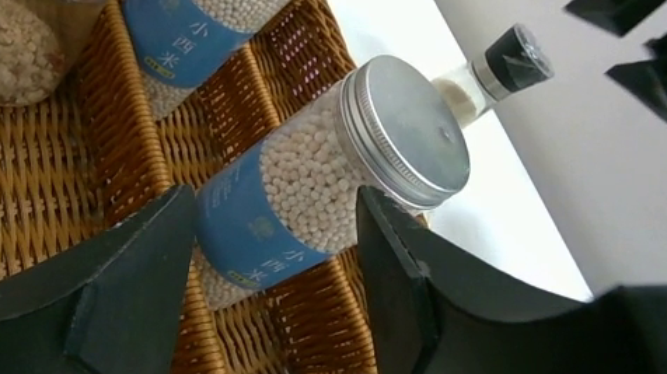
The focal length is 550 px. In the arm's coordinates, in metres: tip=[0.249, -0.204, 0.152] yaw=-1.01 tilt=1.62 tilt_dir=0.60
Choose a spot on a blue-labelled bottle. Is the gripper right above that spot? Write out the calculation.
Blue-labelled bottle: at (278, 209)
Going straight down, the gripper lands at: (64, 343)
Error right in the image ≈ 0.037 m
Error up in the image ≈ 0.036 m
Image right, in the arm's axes = (cos(yaw), sin(yaw)) = (cos(-1.01), sin(-1.01)) = (0.532, -0.847)
Image up, in the arm's axes = (-sin(yaw), cos(yaw)) = (0.847, 0.532)
Move = error right * image right + error up * image up = 0.037 * (0.532, -0.847) + 0.036 * (0.847, 0.532) = (0.050, -0.012) m
Goal = tip + move = (0.249, -0.204) + (0.050, -0.012) = (0.299, -0.216) m
Length of the move = sqrt(0.050^2 + (-0.012)^2) = 0.051 m
Lined up (within 0.02 m)? 0.051 >= 0.02, so no
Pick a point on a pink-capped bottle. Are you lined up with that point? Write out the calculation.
Pink-capped bottle: at (10, 23)
Going straight down, the gripper lands at: (64, 343)
Error right in the image ≈ -0.076 m
Error up in the image ≈ 0.095 m
Image right, in the arm's axes = (cos(yaw), sin(yaw)) = (cos(-1.01), sin(-1.01)) = (0.532, -0.847)
Image up, in the arm's axes = (-sin(yaw), cos(yaw)) = (0.847, 0.532)
Move = error right * image right + error up * image up = -0.076 * (0.532, -0.847) + 0.095 * (0.847, 0.532) = (0.040, 0.115) m
Goal = tip + move = (0.249, -0.204) + (0.040, 0.115) = (0.289, -0.089) m
Length of the move = sqrt(0.040^2 + 0.115^2) = 0.122 m
Lined up (within 0.02 m)? 0.122 >= 0.02, so no
